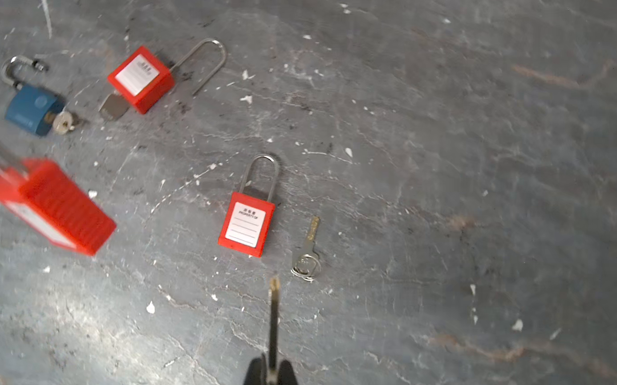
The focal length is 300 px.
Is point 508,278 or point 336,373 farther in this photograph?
point 508,278

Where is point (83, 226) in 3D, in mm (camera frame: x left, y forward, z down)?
(109, 132, 15)

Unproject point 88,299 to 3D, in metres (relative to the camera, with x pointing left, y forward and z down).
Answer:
(0.191, 0.236, 0.087)

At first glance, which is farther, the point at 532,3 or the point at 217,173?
the point at 532,3

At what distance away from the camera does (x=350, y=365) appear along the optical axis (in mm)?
261

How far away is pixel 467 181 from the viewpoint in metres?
0.314

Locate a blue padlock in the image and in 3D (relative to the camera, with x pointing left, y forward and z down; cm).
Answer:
[30, 110], at (25.5, 24.6, -7.1)

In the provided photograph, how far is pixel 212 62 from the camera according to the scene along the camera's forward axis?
0.979ft

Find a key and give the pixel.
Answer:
(273, 319)

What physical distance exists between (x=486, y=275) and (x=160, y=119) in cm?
33.5

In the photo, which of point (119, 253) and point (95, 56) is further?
point (95, 56)

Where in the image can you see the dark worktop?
(463, 167)

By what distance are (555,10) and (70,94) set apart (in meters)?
0.516

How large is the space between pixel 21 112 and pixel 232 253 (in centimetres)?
22.7

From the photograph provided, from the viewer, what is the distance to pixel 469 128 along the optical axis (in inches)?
12.84

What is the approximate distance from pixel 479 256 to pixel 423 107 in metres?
0.144

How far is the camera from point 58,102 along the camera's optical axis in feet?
0.855

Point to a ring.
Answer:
[297, 273]

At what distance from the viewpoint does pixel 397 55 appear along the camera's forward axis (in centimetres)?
33.1

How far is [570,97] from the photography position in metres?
0.351

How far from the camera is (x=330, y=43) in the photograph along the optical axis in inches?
12.70
